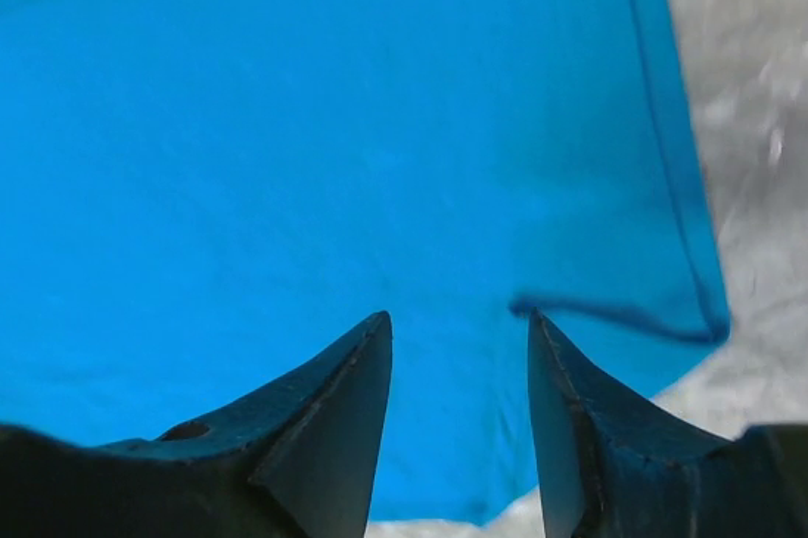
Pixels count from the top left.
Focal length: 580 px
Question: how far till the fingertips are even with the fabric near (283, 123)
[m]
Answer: The fabric is 0.085m ahead.

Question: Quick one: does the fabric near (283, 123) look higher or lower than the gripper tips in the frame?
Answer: In the frame, the fabric near (283, 123) appears higher than the gripper tips.

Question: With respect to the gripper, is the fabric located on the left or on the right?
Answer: The fabric? left.

